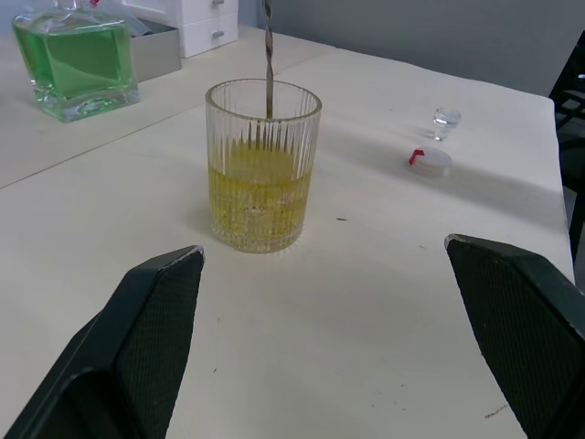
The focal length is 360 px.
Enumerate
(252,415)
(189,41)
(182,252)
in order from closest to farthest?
(182,252)
(252,415)
(189,41)

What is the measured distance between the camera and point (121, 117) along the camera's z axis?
38.7 cm

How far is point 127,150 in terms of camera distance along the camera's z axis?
1.093ft

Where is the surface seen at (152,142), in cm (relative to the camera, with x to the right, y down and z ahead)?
(-13.8, -7.5, 35.0)

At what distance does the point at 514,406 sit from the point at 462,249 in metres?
0.037

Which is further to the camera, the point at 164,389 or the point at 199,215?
the point at 199,215

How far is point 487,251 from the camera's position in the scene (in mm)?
81

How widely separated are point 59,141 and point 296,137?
10.02 inches

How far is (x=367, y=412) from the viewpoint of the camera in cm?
16.3

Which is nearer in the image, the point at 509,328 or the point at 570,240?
the point at 509,328

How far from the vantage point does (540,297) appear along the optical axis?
65 mm

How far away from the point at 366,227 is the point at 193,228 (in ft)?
0.422

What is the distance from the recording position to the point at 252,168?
0.699 ft

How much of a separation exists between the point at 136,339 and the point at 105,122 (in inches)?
14.82

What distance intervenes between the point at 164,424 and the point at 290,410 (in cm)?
10.1

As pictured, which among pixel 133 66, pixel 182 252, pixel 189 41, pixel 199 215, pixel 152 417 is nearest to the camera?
pixel 152 417

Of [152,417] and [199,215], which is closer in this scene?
[152,417]

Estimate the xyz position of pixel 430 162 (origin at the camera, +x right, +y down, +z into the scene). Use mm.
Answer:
(134, -56, 355)

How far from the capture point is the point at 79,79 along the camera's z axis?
0.355 m

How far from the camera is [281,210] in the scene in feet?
0.748

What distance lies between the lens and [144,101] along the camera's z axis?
1.412ft

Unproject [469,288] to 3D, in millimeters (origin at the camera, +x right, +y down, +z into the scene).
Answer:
(44, 17, 90)

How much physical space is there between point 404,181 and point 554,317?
28.7 centimetres
